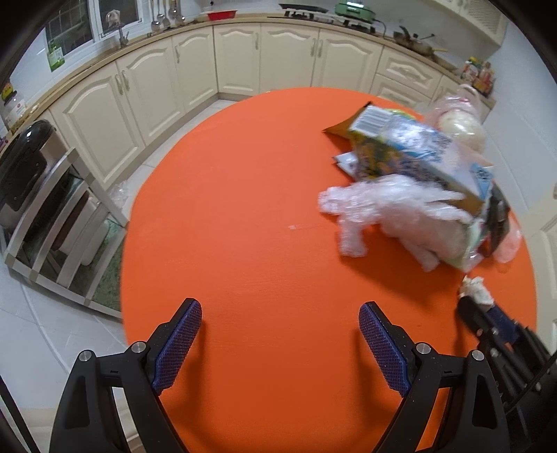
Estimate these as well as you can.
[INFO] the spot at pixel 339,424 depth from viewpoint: 0.100 metres
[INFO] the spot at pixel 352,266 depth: 0.151 metres
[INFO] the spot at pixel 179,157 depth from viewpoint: 0.201 metres
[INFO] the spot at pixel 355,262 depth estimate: 0.152 metres
